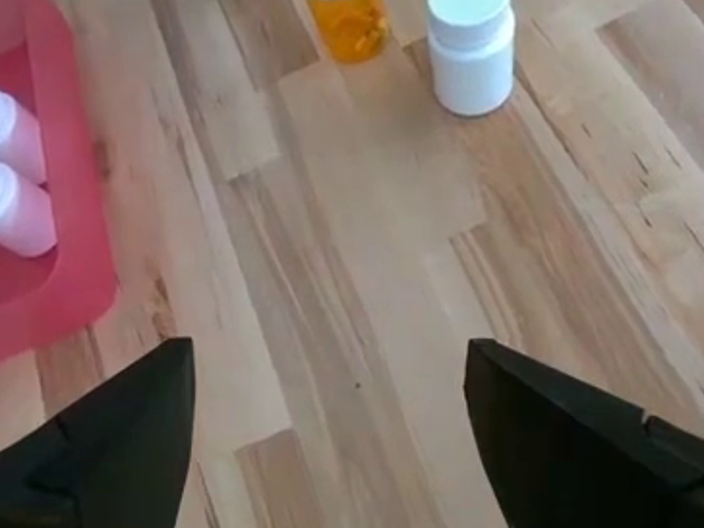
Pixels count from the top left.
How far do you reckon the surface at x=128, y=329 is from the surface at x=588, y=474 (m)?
0.304
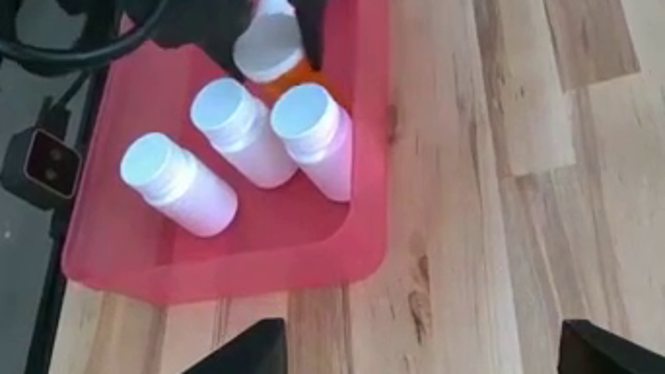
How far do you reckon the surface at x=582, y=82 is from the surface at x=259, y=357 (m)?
0.326
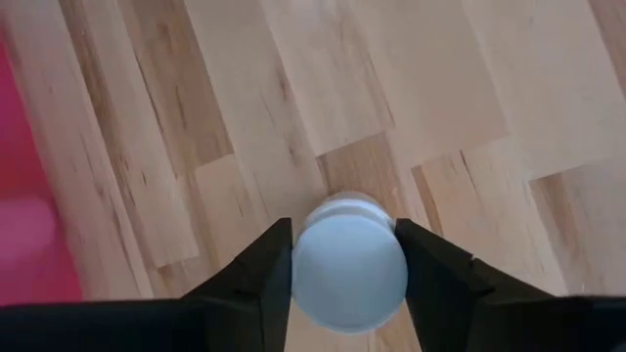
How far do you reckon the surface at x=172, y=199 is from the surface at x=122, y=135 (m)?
0.054
